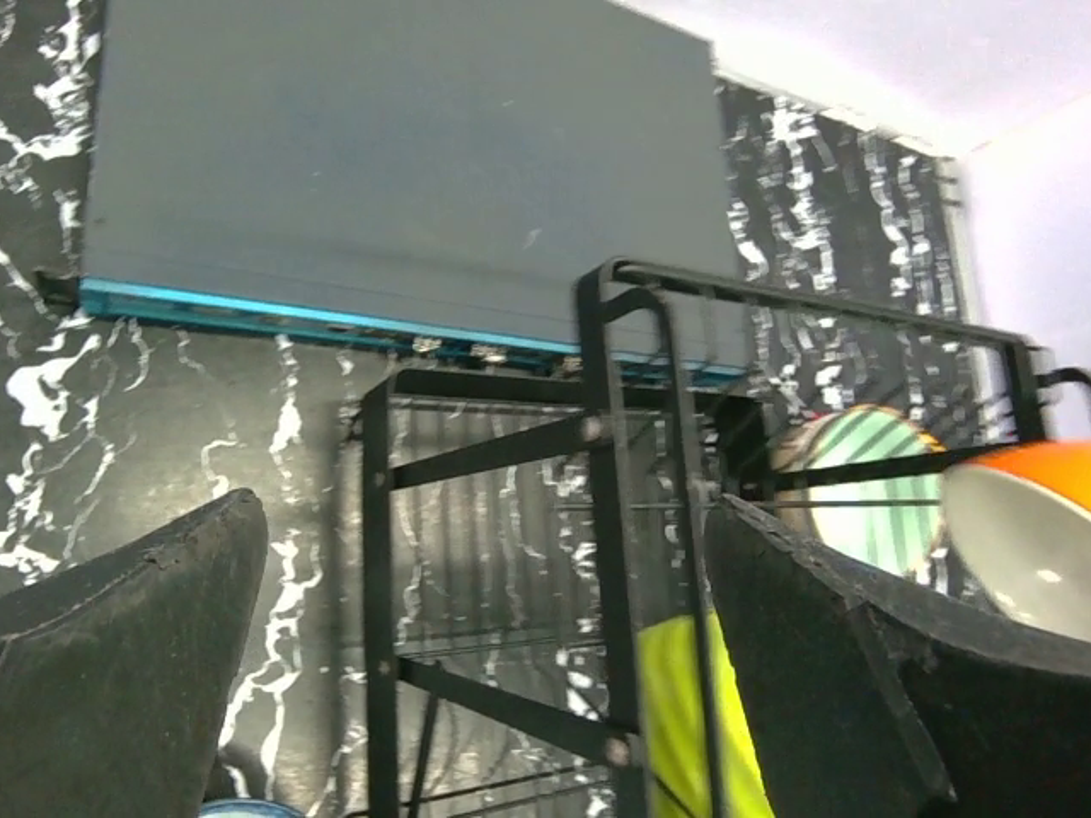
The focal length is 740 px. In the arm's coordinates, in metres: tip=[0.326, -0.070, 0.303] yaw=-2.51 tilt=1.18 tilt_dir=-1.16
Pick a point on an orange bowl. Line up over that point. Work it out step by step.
Orange bowl: pixel (1088, 520)
Going straight down, the gripper lands at: (234, 564)
Error right in the image ~ 0.198 m
Error up in the image ~ 0.004 m
Image right, in the arm's axes = (cos(yaw), sin(yaw)) = (cos(-2.51), sin(-2.51)) = (-0.807, -0.590)
Image up, in the arm's axes = (-sin(yaw), cos(yaw)) = (0.590, -0.807)
Move = error right * image right + error up * image up = 0.198 * (-0.807, -0.590) + 0.004 * (0.590, -0.807) = (-0.157, -0.120) m
Goal = tip + move = (0.326, -0.070) + (-0.157, -0.120) = (0.169, -0.190) m
Distance to move = sqrt((-0.157)**2 + (-0.120)**2) = 0.198 m
Lined up to begin with (within 0.02 m)? 0.198 >= 0.02, so no
